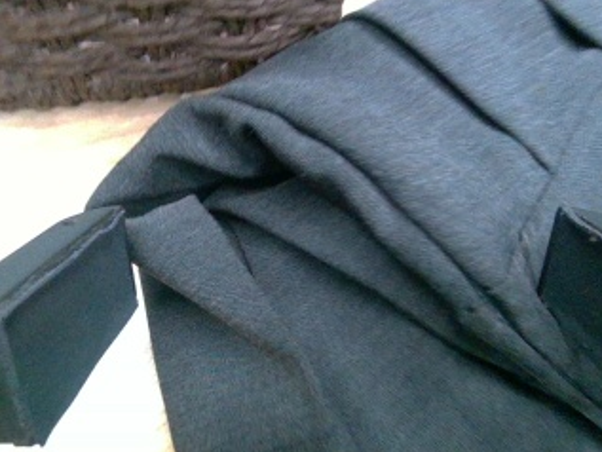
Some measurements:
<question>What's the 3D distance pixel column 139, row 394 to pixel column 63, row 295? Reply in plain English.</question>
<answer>Roughly 2.1 inches.</answer>
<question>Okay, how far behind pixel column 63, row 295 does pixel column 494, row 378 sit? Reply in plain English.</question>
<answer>1.2 inches behind.</answer>
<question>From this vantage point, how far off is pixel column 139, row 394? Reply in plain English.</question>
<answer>About 4.2 inches from the camera.</answer>
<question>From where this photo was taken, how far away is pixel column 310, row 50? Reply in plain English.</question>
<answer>It's 4.5 inches away.</answer>
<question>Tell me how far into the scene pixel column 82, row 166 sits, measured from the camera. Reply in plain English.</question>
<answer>5.1 inches, roughly.</answer>
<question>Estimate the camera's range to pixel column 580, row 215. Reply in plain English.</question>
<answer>Approximately 2.9 inches.</answer>
